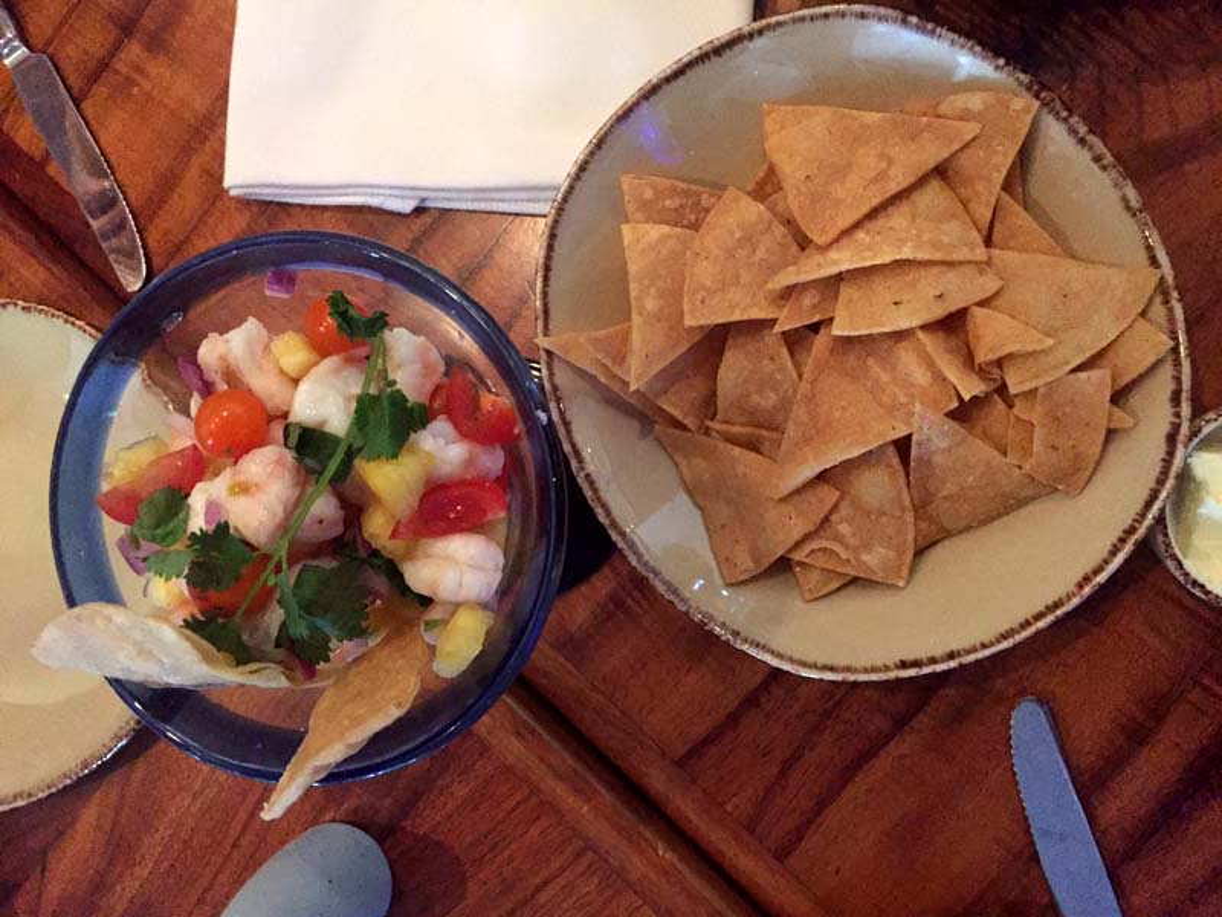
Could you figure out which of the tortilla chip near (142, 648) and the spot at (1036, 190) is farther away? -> The spot at (1036, 190).
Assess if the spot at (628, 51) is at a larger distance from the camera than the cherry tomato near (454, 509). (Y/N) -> Y.
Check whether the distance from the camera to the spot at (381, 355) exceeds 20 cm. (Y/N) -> Y.
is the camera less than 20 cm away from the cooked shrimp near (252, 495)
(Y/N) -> N.
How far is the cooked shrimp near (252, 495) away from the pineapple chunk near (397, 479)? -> 3.9 cm.
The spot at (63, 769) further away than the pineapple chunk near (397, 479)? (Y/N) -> Y.
